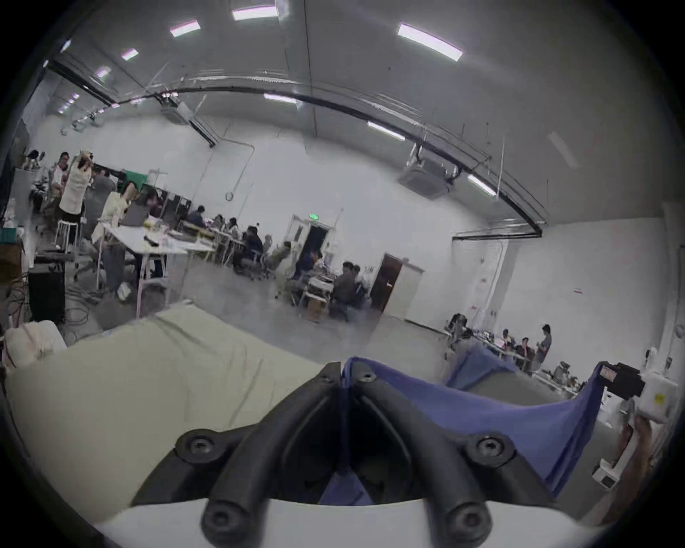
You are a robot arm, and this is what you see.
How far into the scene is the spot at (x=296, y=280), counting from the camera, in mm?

3953mm

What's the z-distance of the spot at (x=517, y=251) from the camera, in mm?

6272mm

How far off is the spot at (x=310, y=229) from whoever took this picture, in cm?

703.6cm

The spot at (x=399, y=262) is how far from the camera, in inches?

289.4in

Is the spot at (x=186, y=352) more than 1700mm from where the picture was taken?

no

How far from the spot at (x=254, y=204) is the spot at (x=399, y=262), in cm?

582.6cm

